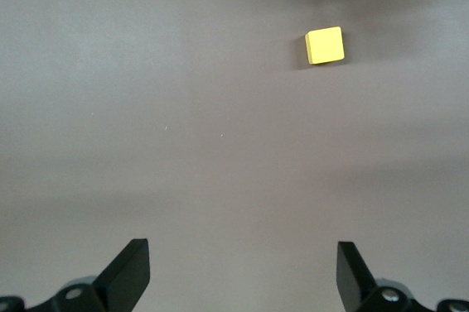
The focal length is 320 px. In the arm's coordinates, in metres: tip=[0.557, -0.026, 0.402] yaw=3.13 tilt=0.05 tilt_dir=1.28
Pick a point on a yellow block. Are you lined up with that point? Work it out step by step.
Yellow block: at (323, 42)
Going straight down, the gripper lands at: (262, 128)
Gap right in the image ≈ 0.097 m
Gap up in the image ≈ 0.140 m
Image right, in the arm's axes = (cos(yaw), sin(yaw)) = (cos(3.13), sin(3.13)) = (-1.000, 0.012)
Image up, in the arm's axes = (-sin(yaw), cos(yaw)) = (-0.012, -1.000)
Move = gap right · image right + gap up · image up = 0.097 · (-1.000, 0.012) + 0.140 · (-0.012, -1.000) = (-0.099, -0.139) m
Target = tip + move = (0.557, -0.026) + (-0.099, -0.139) = (0.458, -0.165) m
Distance to move = √((-0.099)² + (-0.139)²) = 0.171 m
Lined up (within 0.02 m)? 0.171 ≥ 0.02, so no
